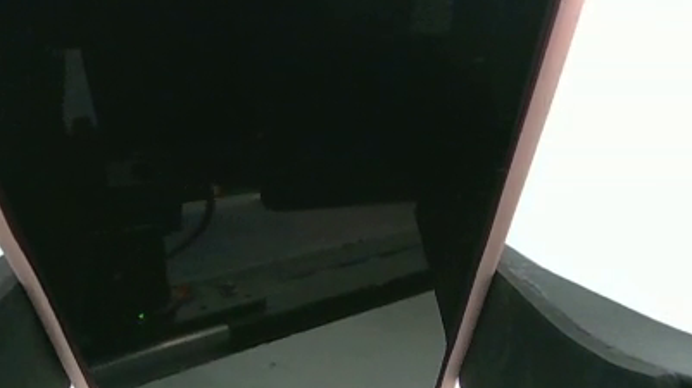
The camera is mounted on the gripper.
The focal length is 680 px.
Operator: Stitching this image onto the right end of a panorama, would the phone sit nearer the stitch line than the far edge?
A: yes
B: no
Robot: A: yes
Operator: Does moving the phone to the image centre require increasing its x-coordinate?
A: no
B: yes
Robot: B: yes
